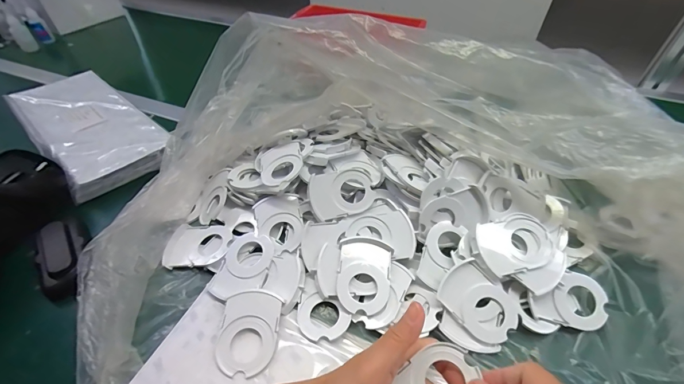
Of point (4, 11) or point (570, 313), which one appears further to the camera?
point (4, 11)

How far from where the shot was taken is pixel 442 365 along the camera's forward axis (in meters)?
0.257

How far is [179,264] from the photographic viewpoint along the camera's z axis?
14.75 inches

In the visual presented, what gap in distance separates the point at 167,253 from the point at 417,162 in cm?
32.5

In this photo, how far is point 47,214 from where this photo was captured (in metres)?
0.397

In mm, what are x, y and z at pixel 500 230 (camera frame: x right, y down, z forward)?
(167, 40, 338)

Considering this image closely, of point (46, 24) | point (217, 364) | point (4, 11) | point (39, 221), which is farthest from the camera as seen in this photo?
point (46, 24)

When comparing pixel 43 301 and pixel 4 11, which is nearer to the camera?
pixel 43 301

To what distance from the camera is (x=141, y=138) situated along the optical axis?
0.488 meters

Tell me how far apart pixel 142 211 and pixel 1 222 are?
178 mm

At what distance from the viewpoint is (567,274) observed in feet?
1.076

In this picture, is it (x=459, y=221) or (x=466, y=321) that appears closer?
(x=466, y=321)

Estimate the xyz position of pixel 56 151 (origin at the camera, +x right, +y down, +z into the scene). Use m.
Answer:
(-0.406, -0.058, 0.455)

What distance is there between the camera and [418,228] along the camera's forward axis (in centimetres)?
36.7

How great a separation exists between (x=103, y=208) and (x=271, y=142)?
254 millimetres

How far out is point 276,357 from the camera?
0.967ft

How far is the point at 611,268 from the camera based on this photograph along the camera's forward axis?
1.143 ft

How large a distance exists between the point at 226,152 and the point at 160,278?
0.175 metres

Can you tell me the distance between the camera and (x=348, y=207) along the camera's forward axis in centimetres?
38.0

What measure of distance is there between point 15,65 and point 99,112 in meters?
0.561

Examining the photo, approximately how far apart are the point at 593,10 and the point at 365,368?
49.62 inches

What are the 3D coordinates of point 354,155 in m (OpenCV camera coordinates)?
(0.016, -0.048, 0.418)

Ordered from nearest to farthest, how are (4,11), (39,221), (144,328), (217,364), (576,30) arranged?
(217,364)
(144,328)
(39,221)
(4,11)
(576,30)
